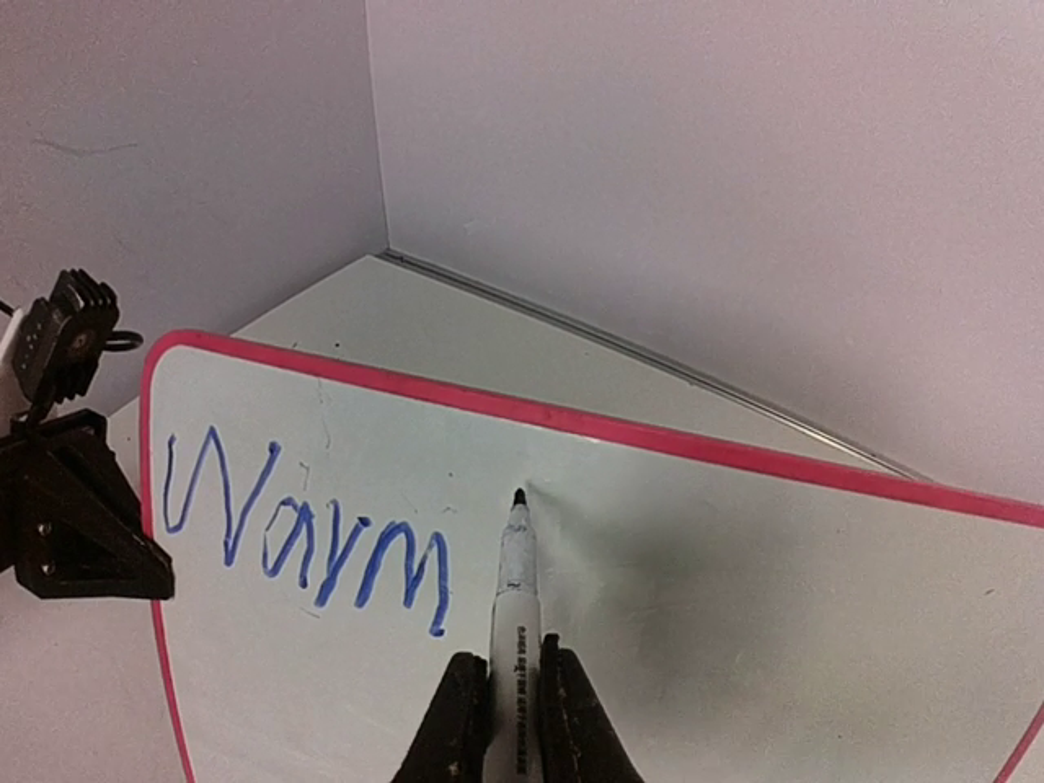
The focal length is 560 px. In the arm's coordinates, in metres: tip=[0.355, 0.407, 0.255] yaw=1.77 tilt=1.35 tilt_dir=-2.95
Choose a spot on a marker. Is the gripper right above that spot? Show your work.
Marker: at (513, 754)
Where the gripper would land: (522, 672)
Error right in the image ≈ -0.002 m
Error up in the image ≈ -0.019 m
Image right, in the arm's axes = (cos(yaw), sin(yaw)) = (cos(1.77), sin(1.77)) = (-0.198, 0.980)
Image up, in the arm's axes = (-sin(yaw), cos(yaw)) = (-0.980, -0.198)
Move = error right · image right + error up · image up = -0.002 · (-0.198, 0.980) + (-0.019) · (-0.980, -0.198) = (0.019, 0.002) m
Goal = tip + move = (0.355, 0.407) + (0.019, 0.002) = (0.374, 0.409) m
Length of the move = √(0.019² + 0.002²) = 0.019 m
Lined up (within 0.02 m)? 0.019 < 0.02, so yes
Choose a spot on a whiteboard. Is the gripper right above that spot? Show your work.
Whiteboard: at (777, 615)
Where the gripper would land: (522, 672)
Error right in the image ≈ 0.071 m
Error up in the image ≈ 0.024 m
Image right, in the arm's axes = (cos(yaw), sin(yaw)) = (cos(1.77), sin(1.77)) = (-0.198, 0.980)
Image up, in the arm's axes = (-sin(yaw), cos(yaw)) = (-0.980, -0.198)
Move = error right · image right + error up · image up = 0.071 · (-0.198, 0.980) + 0.024 · (-0.980, -0.198) = (-0.038, 0.065) m
Goal = tip + move = (0.355, 0.407) + (-0.038, 0.065) = (0.317, 0.472) m
Length of the move = √((-0.038)² + 0.065²) = 0.075 m
Lined up (within 0.02 m)? 0.075 ≥ 0.02, so no
